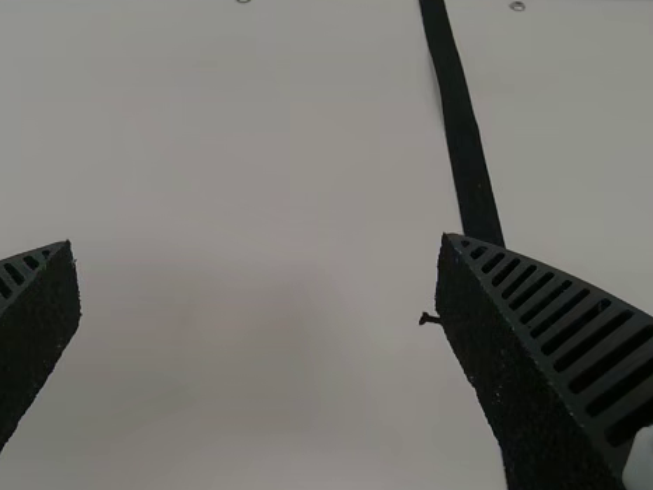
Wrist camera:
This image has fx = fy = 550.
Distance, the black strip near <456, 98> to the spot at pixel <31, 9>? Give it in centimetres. Around 38.9 cm.
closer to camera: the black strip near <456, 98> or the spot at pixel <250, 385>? The spot at pixel <250, 385>.
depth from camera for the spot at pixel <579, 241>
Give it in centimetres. Around 35.0 cm.
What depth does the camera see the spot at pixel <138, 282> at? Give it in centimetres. Around 31.3 cm.
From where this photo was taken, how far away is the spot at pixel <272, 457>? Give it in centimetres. Around 25.7 cm.
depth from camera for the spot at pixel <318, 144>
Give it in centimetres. Around 39.1 cm.
